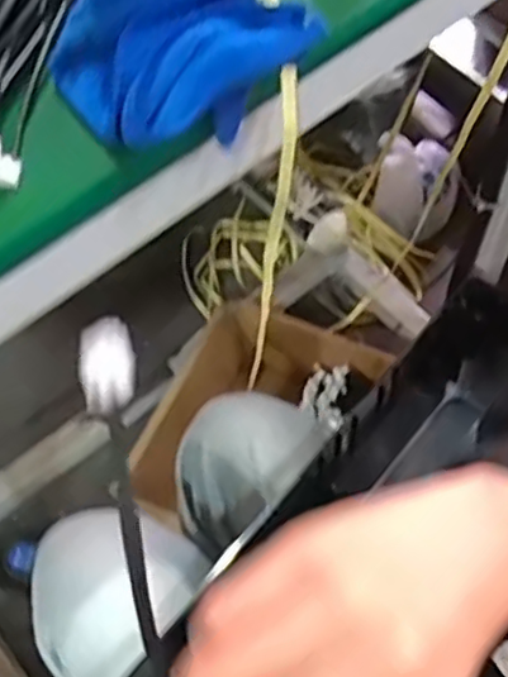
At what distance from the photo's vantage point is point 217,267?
129.0cm

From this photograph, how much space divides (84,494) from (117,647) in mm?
698

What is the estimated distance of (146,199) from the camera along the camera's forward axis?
43.5 cm

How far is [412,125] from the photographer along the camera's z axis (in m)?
1.41

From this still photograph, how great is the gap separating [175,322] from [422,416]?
28.52 inches

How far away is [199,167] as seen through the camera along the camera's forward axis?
43.9 centimetres

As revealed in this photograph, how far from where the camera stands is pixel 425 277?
124.3cm

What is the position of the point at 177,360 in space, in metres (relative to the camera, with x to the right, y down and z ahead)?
(-0.110, 0.033, 1.108)

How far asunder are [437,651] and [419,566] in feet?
0.08

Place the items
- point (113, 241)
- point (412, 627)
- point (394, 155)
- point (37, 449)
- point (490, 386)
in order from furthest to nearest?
point (394, 155), point (37, 449), point (490, 386), point (113, 241), point (412, 627)

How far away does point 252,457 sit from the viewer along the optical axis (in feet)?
1.81

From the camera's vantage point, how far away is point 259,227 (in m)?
1.33

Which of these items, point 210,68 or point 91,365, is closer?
point 91,365

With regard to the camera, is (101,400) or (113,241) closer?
(101,400)

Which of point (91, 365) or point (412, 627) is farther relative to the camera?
point (412, 627)

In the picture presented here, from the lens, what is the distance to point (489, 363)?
55.3 cm

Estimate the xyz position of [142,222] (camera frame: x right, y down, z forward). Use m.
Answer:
(-0.062, -0.064, 0.439)

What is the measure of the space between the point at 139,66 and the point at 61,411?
875mm

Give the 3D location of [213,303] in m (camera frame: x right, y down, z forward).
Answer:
(-0.066, -0.055, 1.265)

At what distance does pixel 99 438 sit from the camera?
110.5 cm

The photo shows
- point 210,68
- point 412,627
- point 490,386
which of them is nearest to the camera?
point 412,627

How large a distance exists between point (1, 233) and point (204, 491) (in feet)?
0.89

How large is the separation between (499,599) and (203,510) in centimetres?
38.8
